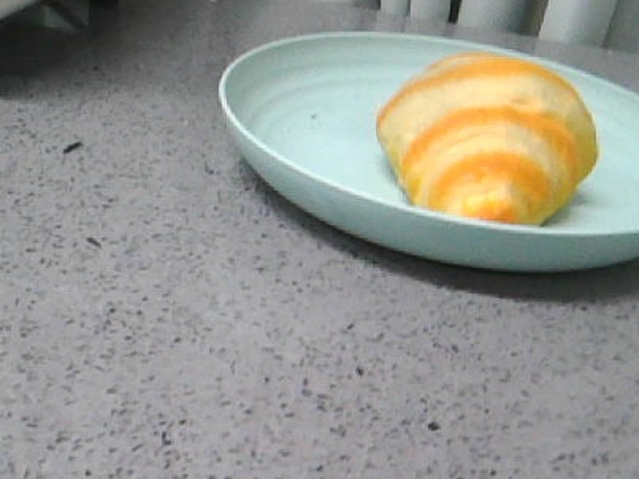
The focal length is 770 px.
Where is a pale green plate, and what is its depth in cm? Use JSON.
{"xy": [305, 126], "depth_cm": 35.3}
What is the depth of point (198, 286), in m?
0.245
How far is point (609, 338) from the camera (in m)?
0.252
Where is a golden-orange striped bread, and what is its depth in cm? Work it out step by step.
Position in the image: (489, 138)
Endpoints: (376, 117), (597, 157)
Apparent size = sqrt((597 - 376)^2 + (157 - 117)^2) = 225 px
Real size: about 8.7 cm
Distance = focal length * real size / apparent size = 770 * 8.7 / 225 = 29.8 cm
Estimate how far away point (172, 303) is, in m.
0.236
